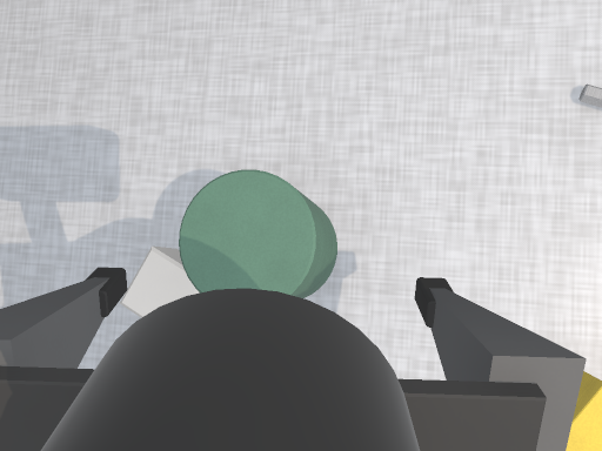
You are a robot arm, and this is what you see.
**Work out how far pixel column 559, row 264 is from the camera's viewpoint.
[1] 5.4 inches
[2] 9.1 inches**
2

**is the cylinder near column 256, row 236 behind the cube near column 158, row 282 depth-wise
[1] Yes
[2] No**
2

**How much more distant from the viewpoint is pixel column 133, row 53 than pixel column 516, row 160?
[1] 1.6 inches
[2] 1.1 inches**
1

**Does the camera see pixel column 378, row 310 from a shorter distance than pixel column 243, row 186?
[1] Yes
[2] No**
2

**What's the z-distance of pixel column 81, row 277 from the camera?
[1] 10.8 inches
[2] 74.1 inches
[3] 20.5 inches
[4] 38.9 inches**
1

**depth from camera for pixel column 476, row 159
[1] 18.2 inches
[2] 34.8 inches
[3] 66.4 inches
[4] 9.5 inches**
4

**Could you tell me how far apart the cylinder near column 256, row 236 and the cube near column 158, row 282 really are?
[1] 2.6 inches
[2] 3.9 inches**
1

**What's the 3D distance pixel column 559, row 264 to pixel column 81, row 277?
[1] 4.8 inches
[2] 9.0 inches
[3] 2.6 inches**
2

